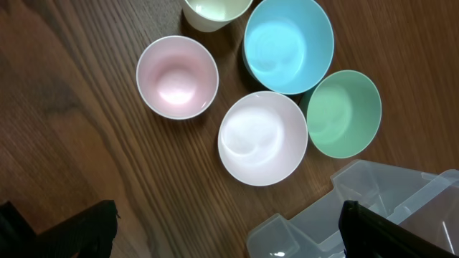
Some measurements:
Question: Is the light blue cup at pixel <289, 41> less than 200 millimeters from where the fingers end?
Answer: Nope.

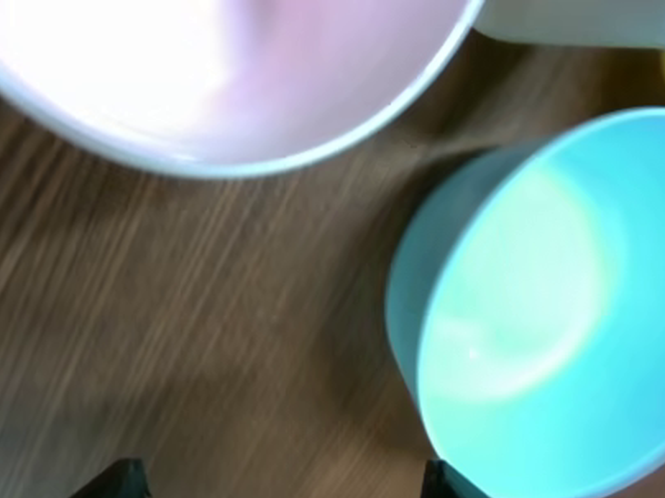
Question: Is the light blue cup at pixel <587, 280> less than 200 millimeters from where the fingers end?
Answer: Yep.

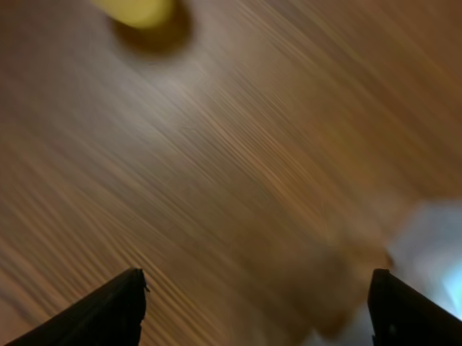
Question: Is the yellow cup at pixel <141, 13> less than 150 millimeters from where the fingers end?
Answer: Nope.

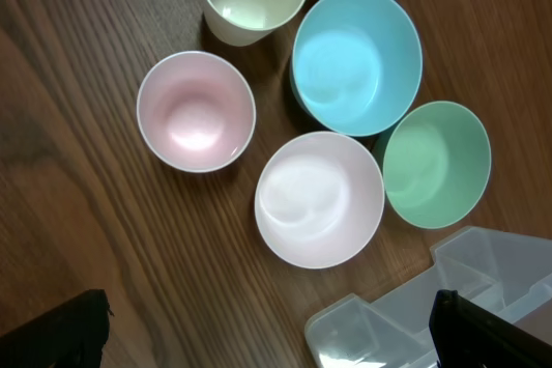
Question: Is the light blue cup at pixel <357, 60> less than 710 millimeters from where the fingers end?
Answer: Yep.

